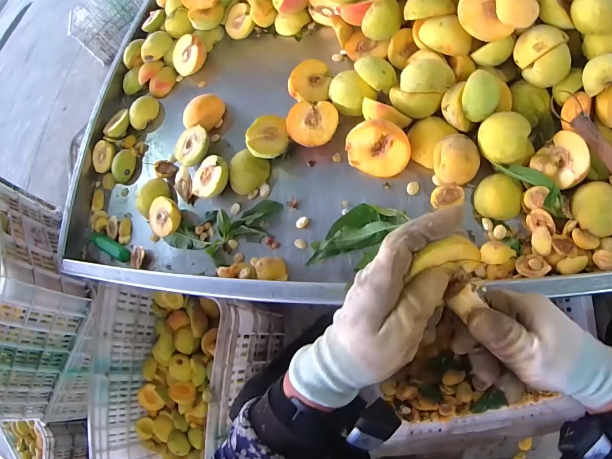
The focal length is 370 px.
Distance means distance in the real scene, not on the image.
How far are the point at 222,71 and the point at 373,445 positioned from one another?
0.584 m

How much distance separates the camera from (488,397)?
52.3 cm

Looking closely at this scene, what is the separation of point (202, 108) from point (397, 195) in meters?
0.312

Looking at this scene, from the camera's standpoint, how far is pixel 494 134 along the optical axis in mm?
340

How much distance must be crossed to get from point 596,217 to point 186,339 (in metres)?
0.800

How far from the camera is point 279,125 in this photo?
46.5cm

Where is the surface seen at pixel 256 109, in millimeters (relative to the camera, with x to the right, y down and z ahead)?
(-80, -175, 538)

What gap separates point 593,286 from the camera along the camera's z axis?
0.908ft

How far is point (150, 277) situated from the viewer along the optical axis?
47.3cm

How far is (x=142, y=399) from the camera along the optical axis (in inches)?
31.51

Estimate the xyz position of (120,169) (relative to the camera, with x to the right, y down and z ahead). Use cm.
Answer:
(-32.6, -9.0, 58.0)

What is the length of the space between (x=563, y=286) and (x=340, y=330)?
8.69 inches

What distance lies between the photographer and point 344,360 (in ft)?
0.788

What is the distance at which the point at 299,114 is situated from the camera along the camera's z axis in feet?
1.494

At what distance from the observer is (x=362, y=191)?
0.438m

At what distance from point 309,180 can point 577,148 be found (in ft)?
1.049

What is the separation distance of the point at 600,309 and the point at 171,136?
865 mm

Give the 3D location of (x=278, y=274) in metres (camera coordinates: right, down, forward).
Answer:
(-0.033, 0.052, 0.440)
